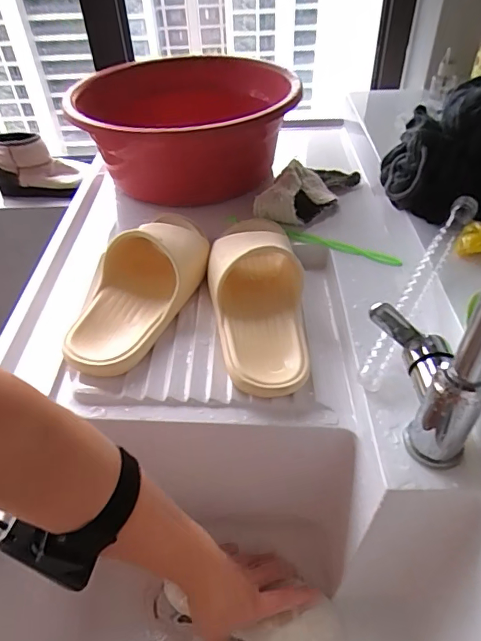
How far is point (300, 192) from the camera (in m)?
0.646
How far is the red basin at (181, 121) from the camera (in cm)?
73.3
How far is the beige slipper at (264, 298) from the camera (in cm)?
51.2
